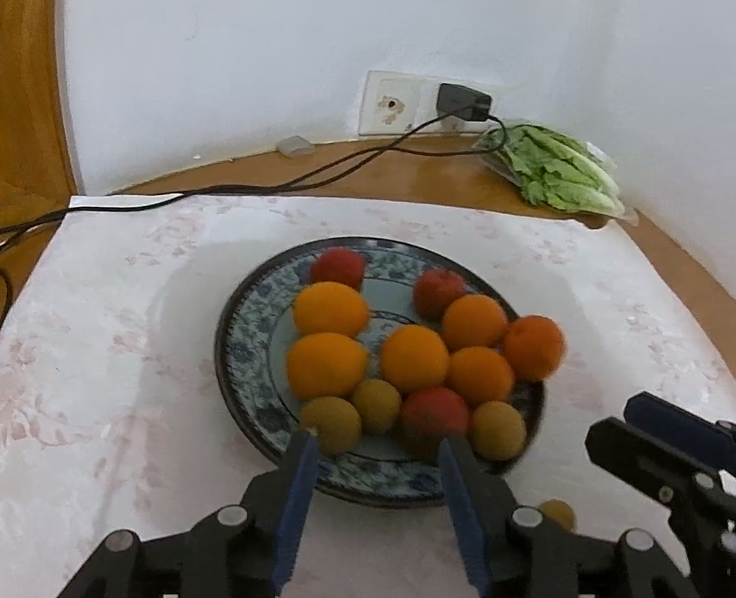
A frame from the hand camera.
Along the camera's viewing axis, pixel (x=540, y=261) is 32.2 centimetres out.
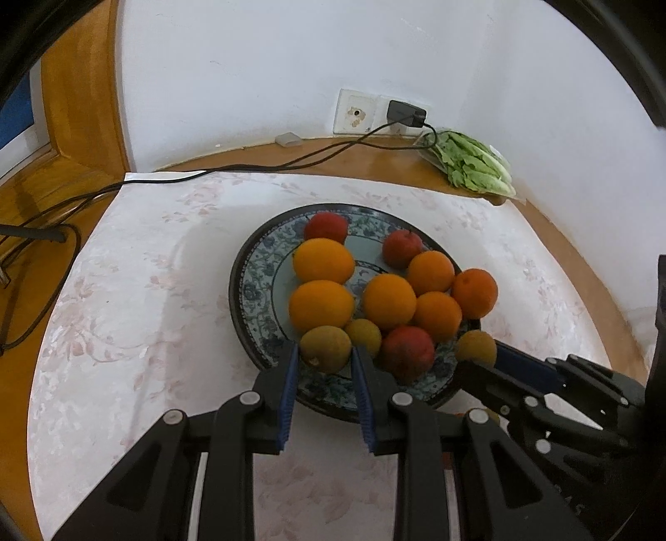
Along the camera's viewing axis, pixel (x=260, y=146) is 33.9 centimetres out.
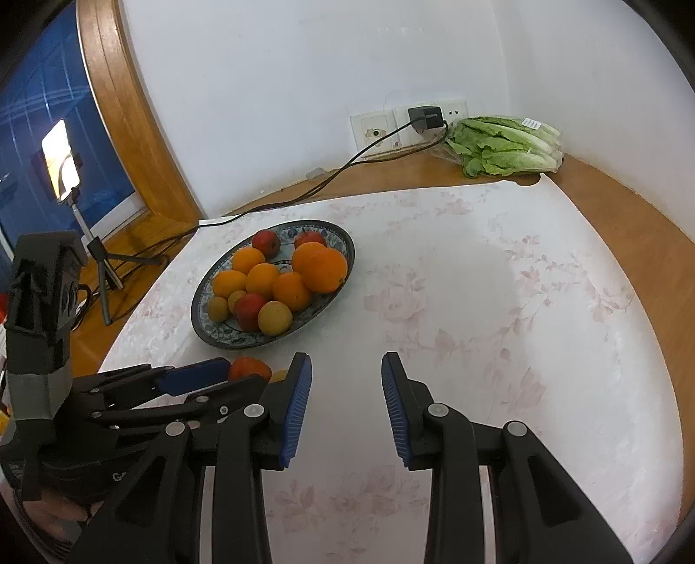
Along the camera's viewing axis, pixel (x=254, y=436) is 6.8 centimetres out.
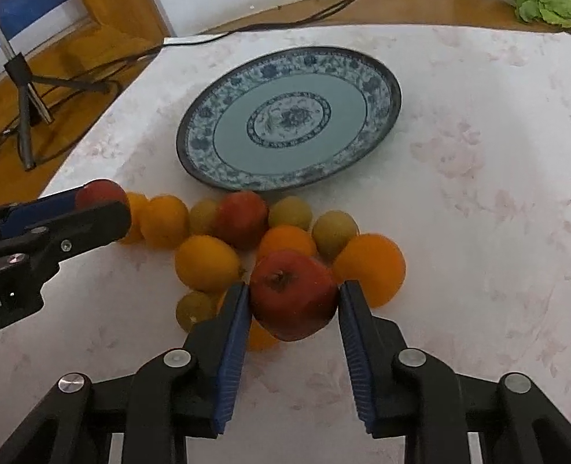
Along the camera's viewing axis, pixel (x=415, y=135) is 23.1 centimetres out.
